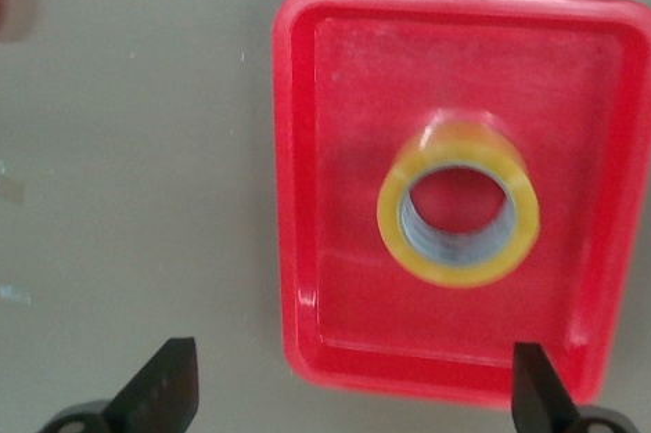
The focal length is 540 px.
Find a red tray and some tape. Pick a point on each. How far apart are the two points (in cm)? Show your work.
Red tray: at (568, 71), depth ~ 37.9 cm
Tape: at (477, 258), depth ~ 39.0 cm
Difference in the image plane ~ 14.9 cm
Depth difference = 39.0 - 37.9 = 1.1 cm
Distance = sqrt(difference in the image plane**2 + depth difference**2) = sqrt(14.9**2 + 1.1**2) = 14.9 cm
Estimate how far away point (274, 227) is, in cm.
45.3
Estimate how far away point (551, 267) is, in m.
0.433
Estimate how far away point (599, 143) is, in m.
0.394
